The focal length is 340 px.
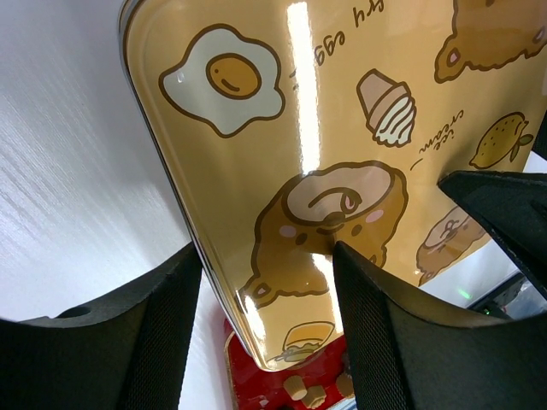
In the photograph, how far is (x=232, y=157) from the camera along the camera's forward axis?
10.5cm

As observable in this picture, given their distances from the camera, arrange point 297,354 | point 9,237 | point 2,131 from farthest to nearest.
point 297,354, point 9,237, point 2,131

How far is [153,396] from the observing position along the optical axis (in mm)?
85

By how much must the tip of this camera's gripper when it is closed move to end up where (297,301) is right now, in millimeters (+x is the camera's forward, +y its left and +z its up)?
(4, -14, -25)

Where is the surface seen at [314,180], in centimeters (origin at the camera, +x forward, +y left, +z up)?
(12.1, -1.5, 0.9)

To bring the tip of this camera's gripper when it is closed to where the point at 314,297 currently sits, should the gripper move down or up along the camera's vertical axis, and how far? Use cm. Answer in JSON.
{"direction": "down", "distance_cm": 2.4}

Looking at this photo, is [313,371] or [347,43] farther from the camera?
[313,371]

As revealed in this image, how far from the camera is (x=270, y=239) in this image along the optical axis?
12.8 cm

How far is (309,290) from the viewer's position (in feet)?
0.500

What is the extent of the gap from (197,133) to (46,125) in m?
0.071

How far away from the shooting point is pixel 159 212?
0.557ft

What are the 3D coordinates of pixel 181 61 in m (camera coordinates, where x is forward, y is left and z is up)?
(0.087, 0.024, 0.038)

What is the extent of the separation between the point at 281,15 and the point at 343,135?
44mm

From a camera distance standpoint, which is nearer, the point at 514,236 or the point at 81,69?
the point at 81,69

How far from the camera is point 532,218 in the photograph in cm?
14.0

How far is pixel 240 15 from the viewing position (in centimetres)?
8.5

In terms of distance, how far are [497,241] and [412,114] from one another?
7.8cm

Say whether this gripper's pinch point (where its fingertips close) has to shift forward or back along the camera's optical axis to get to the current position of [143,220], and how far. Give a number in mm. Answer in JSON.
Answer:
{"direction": "forward", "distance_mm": 19}

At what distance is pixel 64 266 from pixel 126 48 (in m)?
0.122

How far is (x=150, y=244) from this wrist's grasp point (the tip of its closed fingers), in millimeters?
68

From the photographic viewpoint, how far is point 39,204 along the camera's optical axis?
140 mm

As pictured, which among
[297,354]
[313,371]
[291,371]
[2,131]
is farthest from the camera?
[313,371]

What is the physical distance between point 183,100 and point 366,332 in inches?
3.27

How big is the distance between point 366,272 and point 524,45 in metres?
0.117

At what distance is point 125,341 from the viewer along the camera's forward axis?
0.225 ft

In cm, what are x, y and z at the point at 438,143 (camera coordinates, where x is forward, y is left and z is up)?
(14.1, -6.9, 2.7)
